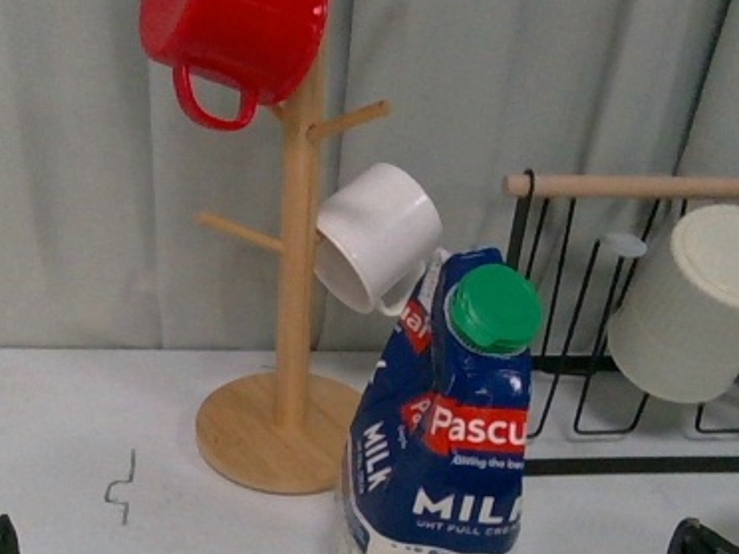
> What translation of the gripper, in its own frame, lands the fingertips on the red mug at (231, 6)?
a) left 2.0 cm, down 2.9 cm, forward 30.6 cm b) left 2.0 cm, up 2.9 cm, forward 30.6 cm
b
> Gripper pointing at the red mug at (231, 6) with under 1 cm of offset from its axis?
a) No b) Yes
a
